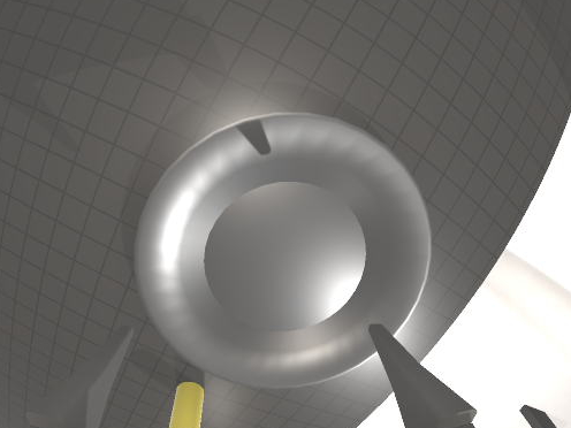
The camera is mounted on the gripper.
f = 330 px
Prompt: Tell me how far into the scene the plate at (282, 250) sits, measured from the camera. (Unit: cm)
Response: 20.2

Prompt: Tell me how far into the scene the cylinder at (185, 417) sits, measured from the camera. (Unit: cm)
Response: 19.2

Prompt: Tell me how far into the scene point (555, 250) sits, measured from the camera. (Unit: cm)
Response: 126.3

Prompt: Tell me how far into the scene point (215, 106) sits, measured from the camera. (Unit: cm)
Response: 17.7

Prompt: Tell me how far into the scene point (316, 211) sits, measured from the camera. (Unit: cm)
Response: 19.7

